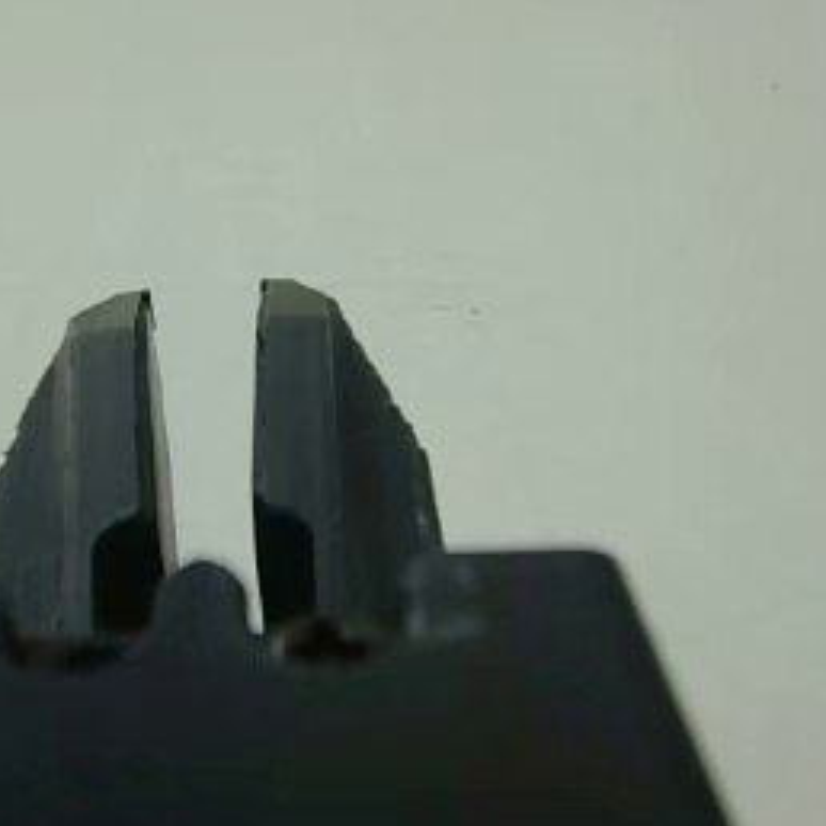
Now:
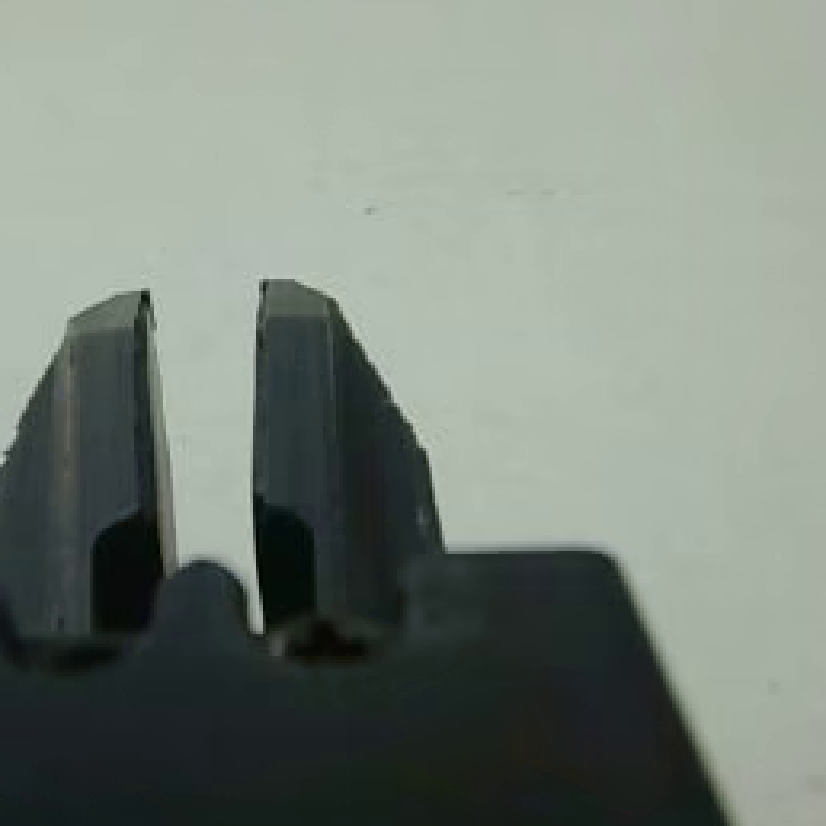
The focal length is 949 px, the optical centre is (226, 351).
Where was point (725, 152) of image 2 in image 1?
[654, 265]
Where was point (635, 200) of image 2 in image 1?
[562, 312]
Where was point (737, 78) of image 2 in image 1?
[675, 184]
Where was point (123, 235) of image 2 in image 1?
[55, 318]
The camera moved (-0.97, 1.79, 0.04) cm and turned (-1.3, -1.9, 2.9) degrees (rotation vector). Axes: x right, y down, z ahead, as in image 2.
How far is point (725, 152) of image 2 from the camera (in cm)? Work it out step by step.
Same point in image 1: (654, 265)
Lens distortion: small
With the camera's turn undone = (654, 265) rotated by (1.3, 1.9, -2.9) degrees = (688, 219)
Shift in y = 219 - 152 = 67 px
Pixels from centre = 219 - 351 = -132 px
Depth = (focal length * move down - pixels from centre * move ahead) / shift = (949 * 1.79 - (-132) * 0.04) / 67 = (1698.71 - (-5.28)) / 67 = 1703.99 / 67 = 25.4 cm
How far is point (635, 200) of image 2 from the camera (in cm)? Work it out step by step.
Same point in image 1: (562, 312)
Lens distortion: small
With the camera's turn undone = (562, 312) rotated by (1.3, 1.9, -2.9) degrees = (595, 272)
Shift in y = 272 - 200 = 72 px
Pixels from centre = 272 - 351 = -79 px
Depth = (focal length * move down - pixels from centre * move ahead) / shift = (949 * 1.79 - (-79) * 0.04) / 72 = (1698.71 - (-3.16)) / 72 = 1701.87 / 72 = 23.6 cm
